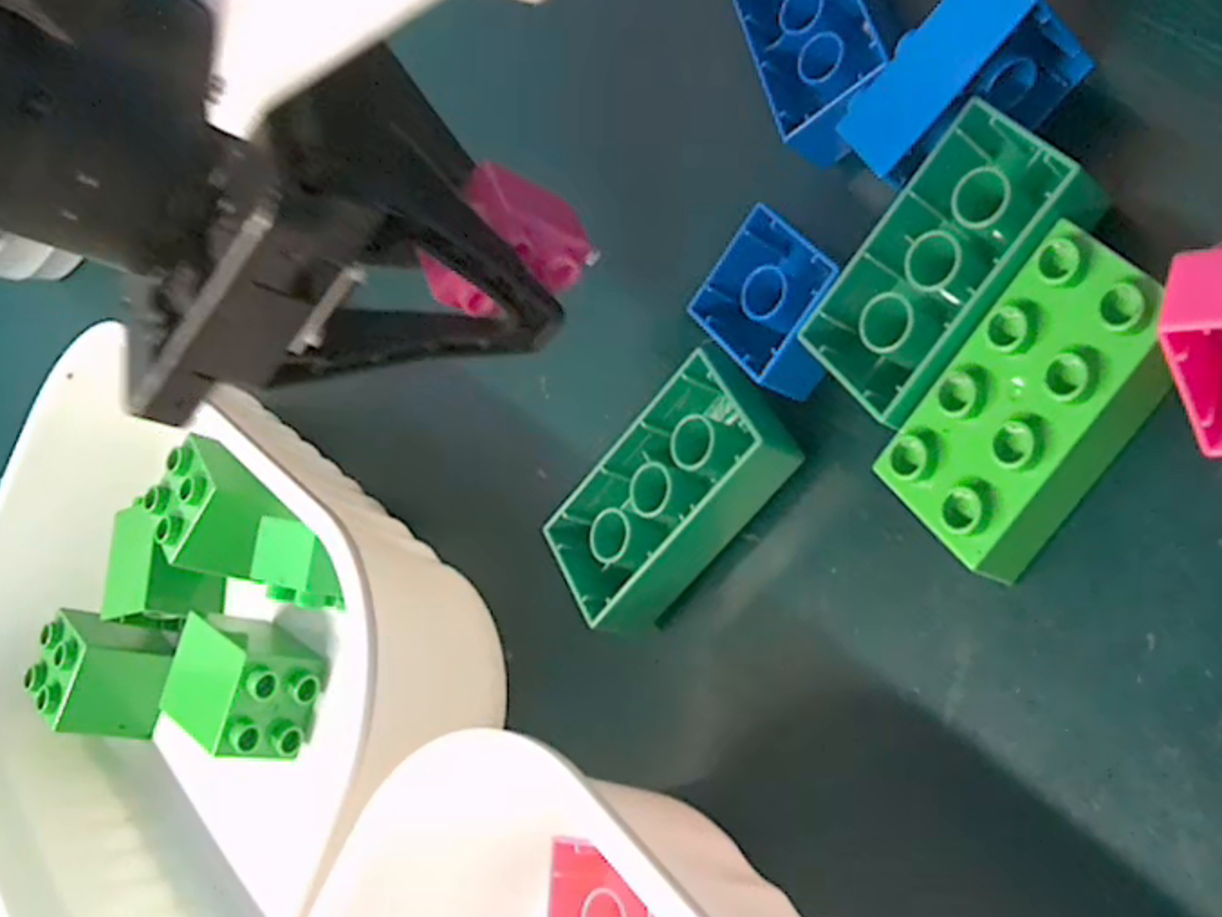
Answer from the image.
- If my eyes are on the green brick at <1053, 385> and I'm where the camera is, should I glance left or right to spot the blue brick at <775, 271>? Format: JSON
- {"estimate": "left"}
- Would moving the gripper leftward in the image take it from the long green lego at <703, 459> toward the green brick at <1053, 385>? Format: JSON
- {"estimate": "no"}
- Reading the image line by line, starting at the top like a page of text, which of the long green lego at <703, 459> or the blue brick at <775, 271> comes earlier? Format: JSON
- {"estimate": "the blue brick"}
- Moving your eyes downward from the top of the picture, which do you hit first: the blue brick at <775, 271> or the long green lego at <703, 459>? Format: JSON
- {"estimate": "the blue brick"}
